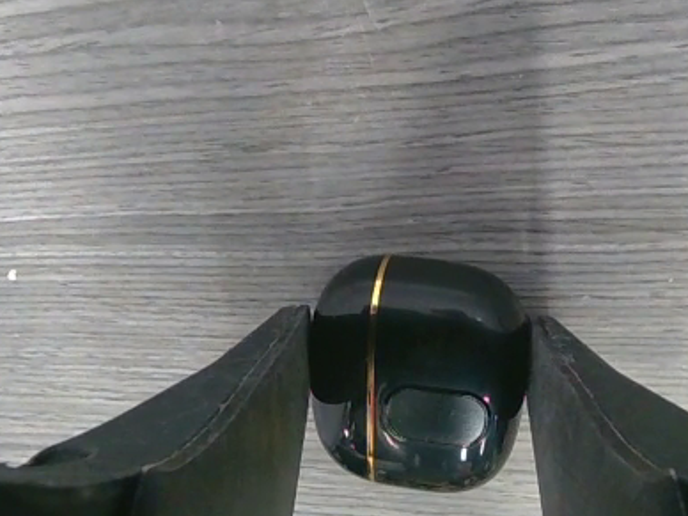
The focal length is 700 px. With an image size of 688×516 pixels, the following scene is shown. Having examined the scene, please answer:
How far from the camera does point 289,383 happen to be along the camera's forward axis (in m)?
0.105

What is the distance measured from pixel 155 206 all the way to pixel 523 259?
0.270 ft

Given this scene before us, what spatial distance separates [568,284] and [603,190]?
0.071ft

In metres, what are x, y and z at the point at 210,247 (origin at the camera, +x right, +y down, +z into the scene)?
(-0.030, -0.002, 0.161)

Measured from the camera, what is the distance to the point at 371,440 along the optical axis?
0.135 meters

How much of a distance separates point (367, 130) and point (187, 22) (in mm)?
41

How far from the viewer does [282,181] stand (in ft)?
0.487

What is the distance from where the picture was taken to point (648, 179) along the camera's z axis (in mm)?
125

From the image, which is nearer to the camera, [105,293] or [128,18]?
[128,18]

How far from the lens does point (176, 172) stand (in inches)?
6.10

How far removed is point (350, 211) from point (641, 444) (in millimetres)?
84

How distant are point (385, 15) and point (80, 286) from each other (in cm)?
10.1

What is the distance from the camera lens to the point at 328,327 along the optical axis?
0.134 meters

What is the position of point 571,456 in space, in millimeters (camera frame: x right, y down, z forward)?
(24, 21, 72)

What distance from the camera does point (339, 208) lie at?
0.147m

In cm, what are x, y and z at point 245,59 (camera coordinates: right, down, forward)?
(-1.9, -3.9, 13.9)

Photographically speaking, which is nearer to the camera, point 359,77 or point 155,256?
point 359,77

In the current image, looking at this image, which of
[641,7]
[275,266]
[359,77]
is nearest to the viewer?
[641,7]

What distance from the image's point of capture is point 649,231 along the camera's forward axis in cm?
13.0

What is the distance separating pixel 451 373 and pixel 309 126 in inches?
2.21

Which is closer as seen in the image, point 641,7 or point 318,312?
point 641,7

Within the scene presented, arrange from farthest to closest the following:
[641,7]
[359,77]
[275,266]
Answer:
[275,266]
[359,77]
[641,7]

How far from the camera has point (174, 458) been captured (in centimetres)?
7.6
